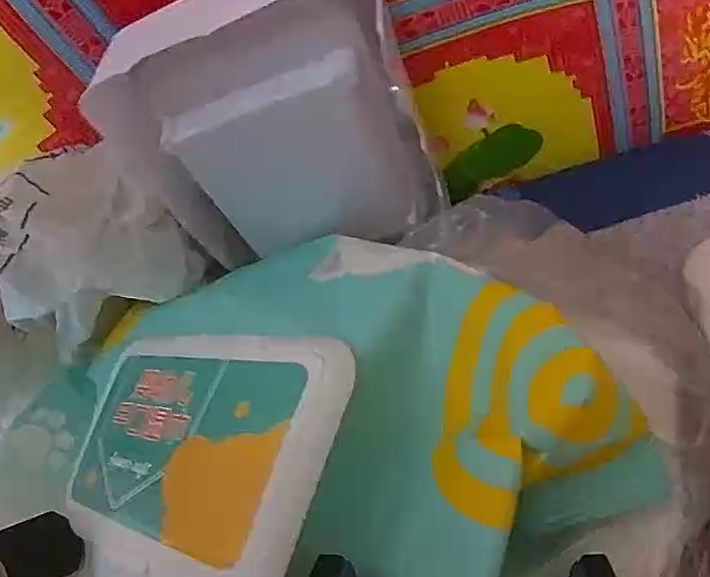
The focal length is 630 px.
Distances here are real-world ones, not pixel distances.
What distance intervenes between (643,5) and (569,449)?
144 millimetres

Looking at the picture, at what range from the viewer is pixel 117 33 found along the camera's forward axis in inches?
6.35

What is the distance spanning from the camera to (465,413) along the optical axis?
11.7 centimetres

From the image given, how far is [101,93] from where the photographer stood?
0.139m

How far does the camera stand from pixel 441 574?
10.2cm

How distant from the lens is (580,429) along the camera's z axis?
110mm

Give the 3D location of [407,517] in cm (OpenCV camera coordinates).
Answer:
(0.9, 4.2, 11.1)

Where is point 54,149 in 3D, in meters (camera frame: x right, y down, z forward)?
(-0.099, -0.049, 0.186)

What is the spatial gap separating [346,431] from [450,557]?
1.33 inches

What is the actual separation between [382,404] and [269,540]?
0.036m

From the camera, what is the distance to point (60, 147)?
186 millimetres

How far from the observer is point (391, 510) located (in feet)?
0.373

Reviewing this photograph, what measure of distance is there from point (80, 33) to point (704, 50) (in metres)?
0.195

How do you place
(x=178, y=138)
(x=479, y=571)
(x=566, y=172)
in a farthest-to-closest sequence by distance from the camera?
(x=566, y=172), (x=178, y=138), (x=479, y=571)

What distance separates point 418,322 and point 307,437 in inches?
1.34

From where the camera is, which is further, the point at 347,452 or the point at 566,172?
the point at 566,172

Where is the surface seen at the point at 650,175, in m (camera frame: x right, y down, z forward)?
(0.100, -0.043, 0.199)

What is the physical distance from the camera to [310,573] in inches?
4.34

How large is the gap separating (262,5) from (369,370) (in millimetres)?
83

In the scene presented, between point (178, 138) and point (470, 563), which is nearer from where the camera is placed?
point (470, 563)

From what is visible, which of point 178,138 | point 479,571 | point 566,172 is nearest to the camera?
point 479,571

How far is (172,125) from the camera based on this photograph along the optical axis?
14.6 centimetres

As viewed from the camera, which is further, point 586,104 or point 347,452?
point 586,104
